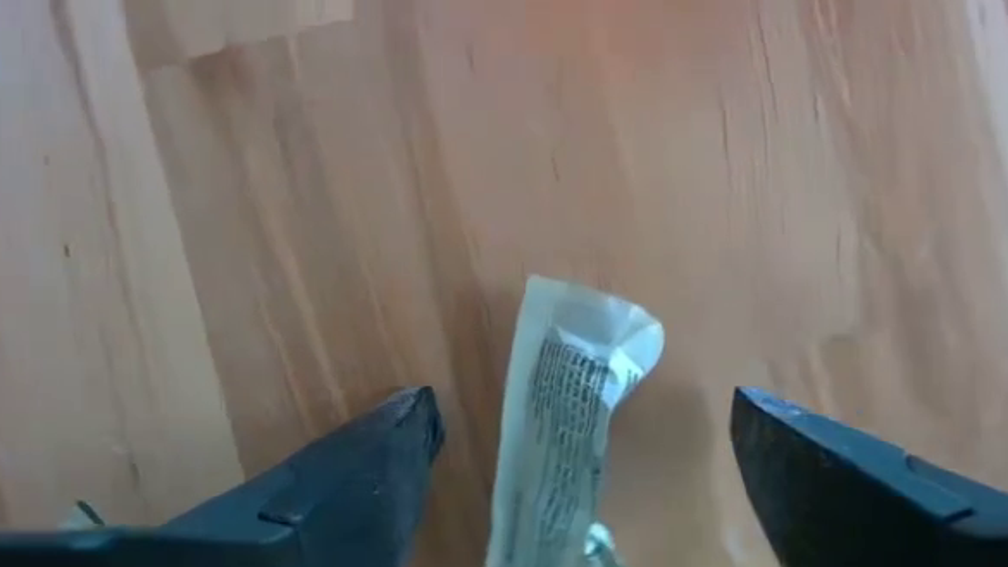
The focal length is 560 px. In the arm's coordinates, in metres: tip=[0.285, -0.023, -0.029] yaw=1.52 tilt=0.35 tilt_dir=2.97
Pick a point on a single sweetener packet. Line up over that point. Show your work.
Single sweetener packet: at (564, 438)
Going straight down, the gripper lands at: (590, 407)
Offset right in the image: about -0.007 m
Offset up in the image: about -0.001 m
Image right, in the arm's axes = (cos(yaw), sin(yaw)) = (cos(1.52), sin(1.52)) = (0.051, 0.999)
Image up, in the arm's axes = (-sin(yaw), cos(yaw)) = (-0.999, 0.051)
Move = offset right * image right + offset up * image up = -0.007 * (0.051, 0.999) + (-0.001) * (-0.999, 0.051) = (0.001, -0.007) m
Target = tip + move = (0.285, -0.023) + (0.001, -0.007) = (0.286, -0.030) m
Distance to move = sqrt(0.001^2 + (-0.007)^2) = 0.007 m
Lined up already (within 0.02 m)? 0.007 < 0.02, so yes
